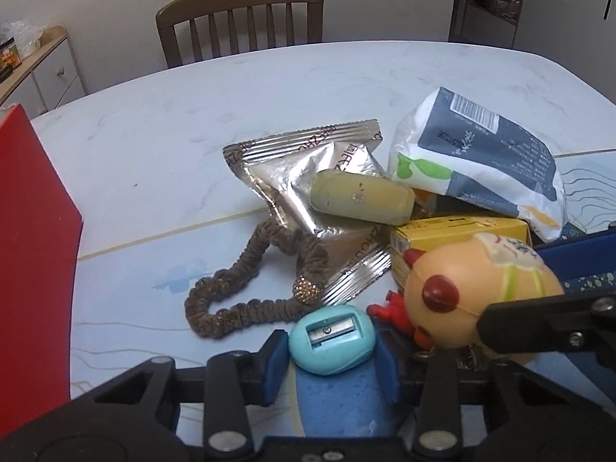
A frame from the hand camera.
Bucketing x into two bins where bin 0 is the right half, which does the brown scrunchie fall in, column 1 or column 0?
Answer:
column 1
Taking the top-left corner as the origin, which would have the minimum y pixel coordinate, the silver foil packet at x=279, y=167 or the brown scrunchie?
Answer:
the silver foil packet
